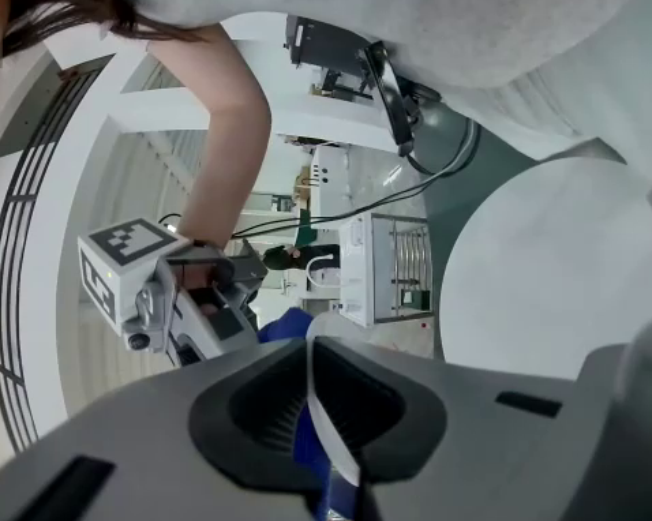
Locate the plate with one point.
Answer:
(328, 431)

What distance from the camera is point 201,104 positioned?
1.01 metres

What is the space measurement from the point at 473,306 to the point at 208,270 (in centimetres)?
46.9

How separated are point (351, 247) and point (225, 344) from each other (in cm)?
123.7

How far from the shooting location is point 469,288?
15.36 inches

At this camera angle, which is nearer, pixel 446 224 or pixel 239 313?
pixel 239 313

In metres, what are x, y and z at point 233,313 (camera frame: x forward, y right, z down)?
(0.131, -0.062, 0.037)

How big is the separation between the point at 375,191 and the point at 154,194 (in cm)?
297.4

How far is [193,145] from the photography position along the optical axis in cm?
290.8

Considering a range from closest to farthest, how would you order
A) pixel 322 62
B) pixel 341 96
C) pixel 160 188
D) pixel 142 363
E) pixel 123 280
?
pixel 123 280 < pixel 322 62 < pixel 142 363 < pixel 160 188 < pixel 341 96

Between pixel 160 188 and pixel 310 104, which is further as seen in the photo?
pixel 160 188

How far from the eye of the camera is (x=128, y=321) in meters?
0.11

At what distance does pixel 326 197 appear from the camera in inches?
145.45

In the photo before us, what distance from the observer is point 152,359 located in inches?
81.67

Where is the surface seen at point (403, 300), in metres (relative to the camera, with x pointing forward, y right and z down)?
(1.626, 0.623, 0.330)

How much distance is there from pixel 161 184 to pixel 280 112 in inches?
82.84

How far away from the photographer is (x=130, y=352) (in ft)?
5.37

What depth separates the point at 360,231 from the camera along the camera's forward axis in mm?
1250
